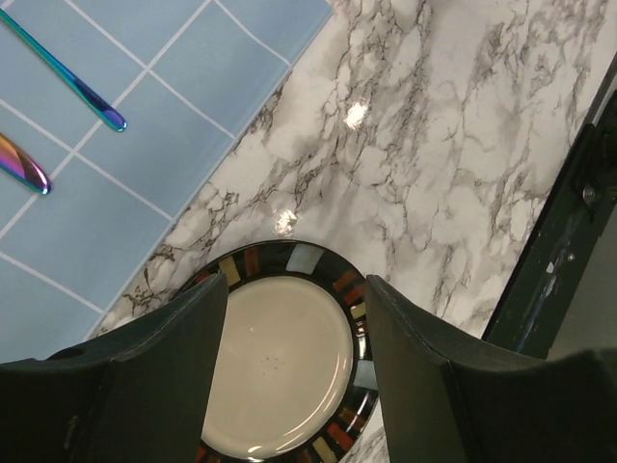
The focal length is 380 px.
Q1. Hey, which is nearer the camera, pixel (370, 361) or pixel (192, 114)?
A1. pixel (192, 114)

Q2. What depth does the camera see pixel (499, 129) at, in mm? Leave out the unit.
A2. 467

Q3. Looking at this photo, is pixel (342, 64) or pixel (228, 268) farther from where the picture was taken?
A3. pixel (342, 64)

Q4. Along the viewing direction, how far away is pixel (381, 372), in mm? Leave out the unit.
A4. 119

Q5. From this vantage point, how far off is pixel (278, 80), in mm? Leave out the unit.
A5. 324

